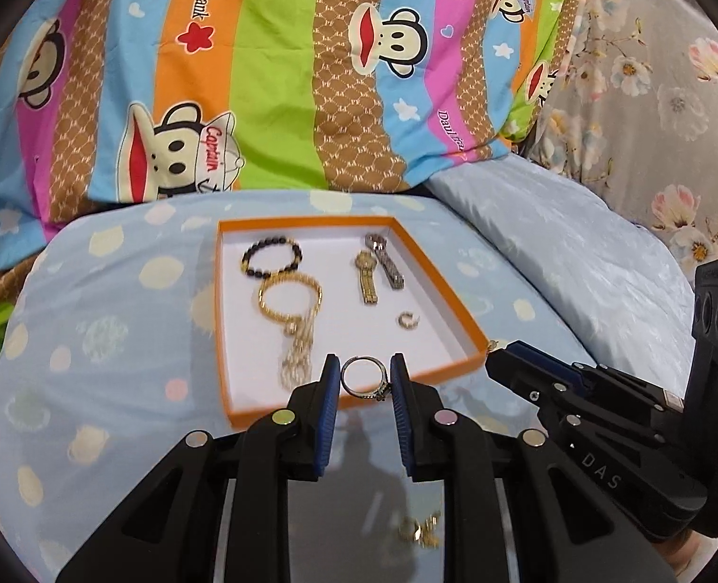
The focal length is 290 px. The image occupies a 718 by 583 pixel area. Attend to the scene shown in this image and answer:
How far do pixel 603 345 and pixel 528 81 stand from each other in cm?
93.4

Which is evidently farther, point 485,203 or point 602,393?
point 485,203

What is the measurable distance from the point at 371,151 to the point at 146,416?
0.488m

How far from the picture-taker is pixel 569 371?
0.423ft

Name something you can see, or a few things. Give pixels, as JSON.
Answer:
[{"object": "dark bead bracelet", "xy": [271, 260]}, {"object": "gold chain", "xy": [290, 304]}, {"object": "silver ring", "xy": [364, 379]}, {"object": "small hoop", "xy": [406, 320]}, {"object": "orange box", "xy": [344, 407]}]

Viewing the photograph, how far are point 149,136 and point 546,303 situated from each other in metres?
0.616

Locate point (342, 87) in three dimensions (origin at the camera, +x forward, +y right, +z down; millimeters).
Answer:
(445, -32, -377)

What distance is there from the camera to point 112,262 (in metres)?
0.229

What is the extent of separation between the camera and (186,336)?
20.4 cm

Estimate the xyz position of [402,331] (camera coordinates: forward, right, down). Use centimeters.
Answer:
(26.0, 3.9, 3.6)

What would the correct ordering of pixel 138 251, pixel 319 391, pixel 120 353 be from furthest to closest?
pixel 138 251, pixel 120 353, pixel 319 391

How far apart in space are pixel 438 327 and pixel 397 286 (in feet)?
0.201

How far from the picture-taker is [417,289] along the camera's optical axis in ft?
0.999

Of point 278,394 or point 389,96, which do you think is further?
point 389,96

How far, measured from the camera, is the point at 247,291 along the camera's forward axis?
0.827 ft

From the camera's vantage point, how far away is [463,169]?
545mm

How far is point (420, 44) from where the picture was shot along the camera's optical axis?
1.529 ft

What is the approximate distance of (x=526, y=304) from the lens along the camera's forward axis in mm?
330
